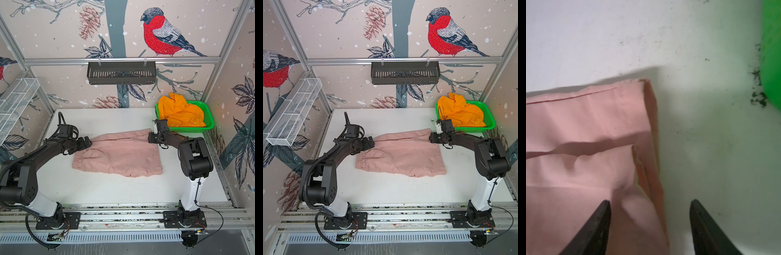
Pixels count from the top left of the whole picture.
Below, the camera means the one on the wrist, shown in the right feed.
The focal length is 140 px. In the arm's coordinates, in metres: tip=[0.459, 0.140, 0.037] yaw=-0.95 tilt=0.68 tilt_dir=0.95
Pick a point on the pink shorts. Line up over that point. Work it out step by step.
Pink shorts: at (546, 154)
Going straight down, the gripper lands at: (654, 198)
Offset right in the image ≈ -0.087 m
Offset up in the image ≈ 0.031 m
Image right, in the arm's axes = (cos(yaw), sin(yaw)) = (cos(-0.95), sin(-0.95)) = (0.582, -0.813)
Image up, in the arm's axes = (-sin(yaw), cos(yaw)) = (0.813, 0.582)
Move = offset right × image right + offset up × image up = -0.087 × (0.582, -0.813) + 0.031 × (0.813, 0.582) = (-0.025, 0.089) m
Goal = tip + move = (0.459, 0.140) + (-0.025, 0.089) = (0.434, 0.229) m
Distance to move = √((-0.025)² + 0.089²) = 0.092 m
Lined up already (within 0.02 m)? 0.092 ≥ 0.02, so no
